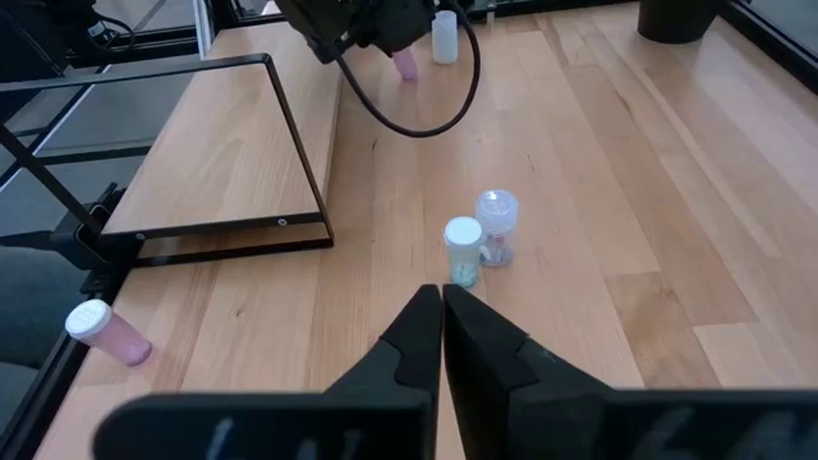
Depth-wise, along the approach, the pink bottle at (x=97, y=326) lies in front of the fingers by 15 cm.
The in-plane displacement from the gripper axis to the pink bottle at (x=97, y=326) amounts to 23 cm left and 11 cm down.
